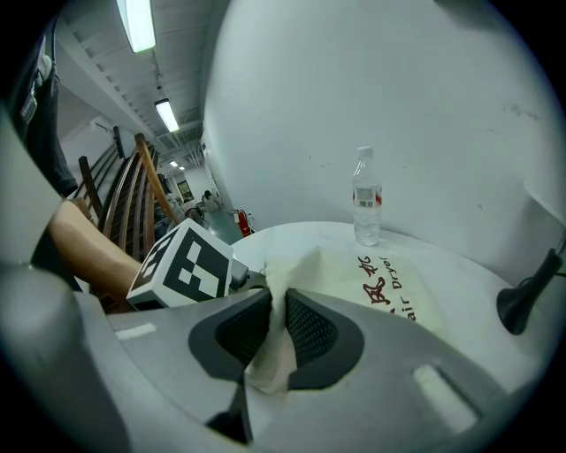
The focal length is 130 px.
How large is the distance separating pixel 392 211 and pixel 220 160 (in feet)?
7.299

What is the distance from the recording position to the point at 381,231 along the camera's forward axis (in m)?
0.331

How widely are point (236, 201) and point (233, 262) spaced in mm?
2091

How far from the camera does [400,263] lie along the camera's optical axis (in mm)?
221

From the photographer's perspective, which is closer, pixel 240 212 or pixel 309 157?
pixel 309 157

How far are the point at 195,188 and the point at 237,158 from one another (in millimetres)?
3648

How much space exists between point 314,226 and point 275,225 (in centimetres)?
65.6

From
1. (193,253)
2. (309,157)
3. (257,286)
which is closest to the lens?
(193,253)

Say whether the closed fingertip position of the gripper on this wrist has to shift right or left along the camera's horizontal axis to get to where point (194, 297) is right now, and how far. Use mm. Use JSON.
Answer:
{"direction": "left", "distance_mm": 55}

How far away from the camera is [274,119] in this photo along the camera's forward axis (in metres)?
0.512

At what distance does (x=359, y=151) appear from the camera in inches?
8.87

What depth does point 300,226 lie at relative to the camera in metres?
0.477

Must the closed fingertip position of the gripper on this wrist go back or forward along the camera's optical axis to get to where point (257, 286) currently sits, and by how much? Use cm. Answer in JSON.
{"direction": "forward", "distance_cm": 6.4}

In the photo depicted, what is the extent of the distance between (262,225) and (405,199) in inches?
49.86

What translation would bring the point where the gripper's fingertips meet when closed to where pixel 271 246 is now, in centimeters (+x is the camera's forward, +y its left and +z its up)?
(31.3, 2.7, -1.6)

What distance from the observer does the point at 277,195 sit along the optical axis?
0.840 m

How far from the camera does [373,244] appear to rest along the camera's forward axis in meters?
0.300

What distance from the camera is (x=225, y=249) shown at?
0.419 ft

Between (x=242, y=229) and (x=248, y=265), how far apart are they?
169.4 cm

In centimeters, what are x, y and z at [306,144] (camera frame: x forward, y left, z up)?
(45.2, -9.2, 29.9)

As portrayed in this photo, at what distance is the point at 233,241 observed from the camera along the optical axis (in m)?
2.086

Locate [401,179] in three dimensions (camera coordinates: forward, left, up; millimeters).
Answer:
(248, -285, 109)

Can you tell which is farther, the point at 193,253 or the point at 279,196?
the point at 279,196

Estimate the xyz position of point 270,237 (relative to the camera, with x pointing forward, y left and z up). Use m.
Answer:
(0.466, 0.041, -0.045)

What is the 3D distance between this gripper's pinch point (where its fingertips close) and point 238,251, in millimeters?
362

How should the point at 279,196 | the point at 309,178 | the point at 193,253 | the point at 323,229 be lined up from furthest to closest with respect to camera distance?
the point at 279,196
the point at 309,178
the point at 323,229
the point at 193,253

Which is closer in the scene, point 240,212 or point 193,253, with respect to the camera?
point 193,253
